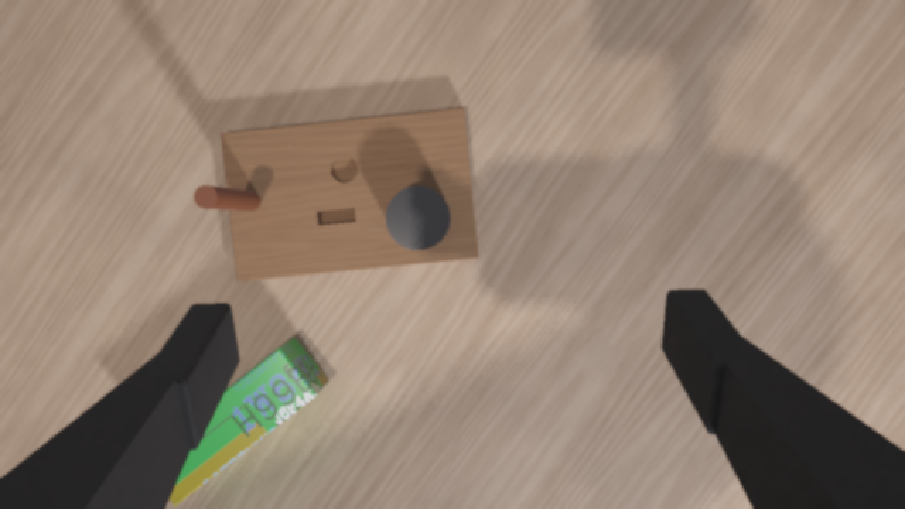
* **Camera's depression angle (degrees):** 87
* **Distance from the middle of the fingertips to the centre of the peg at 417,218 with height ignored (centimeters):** 3
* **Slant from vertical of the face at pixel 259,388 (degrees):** 90
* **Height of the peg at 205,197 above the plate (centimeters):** 6
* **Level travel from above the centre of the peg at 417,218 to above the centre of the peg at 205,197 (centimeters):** 8
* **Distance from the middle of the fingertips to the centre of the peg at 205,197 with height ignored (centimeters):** 10
